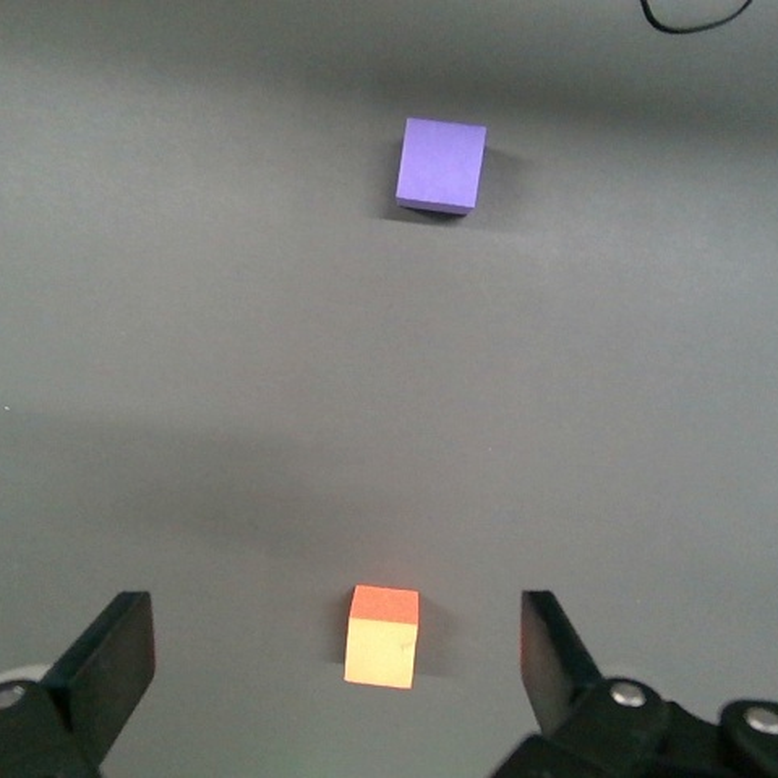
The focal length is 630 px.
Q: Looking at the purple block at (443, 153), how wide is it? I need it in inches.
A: About 2.4in
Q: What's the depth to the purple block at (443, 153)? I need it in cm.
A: About 47.7cm
